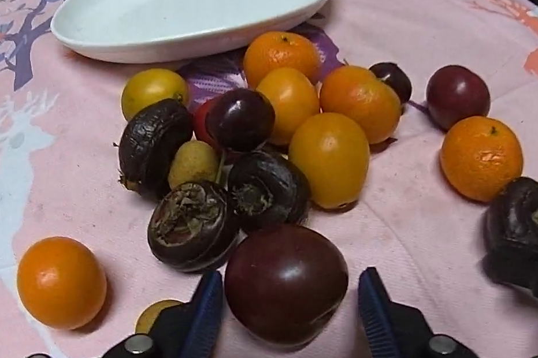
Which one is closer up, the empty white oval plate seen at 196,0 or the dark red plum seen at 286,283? That would be the dark red plum.
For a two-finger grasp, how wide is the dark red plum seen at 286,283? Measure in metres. 0.038 metres
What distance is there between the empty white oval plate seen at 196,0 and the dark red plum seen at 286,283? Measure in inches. I get 11.7 inches.
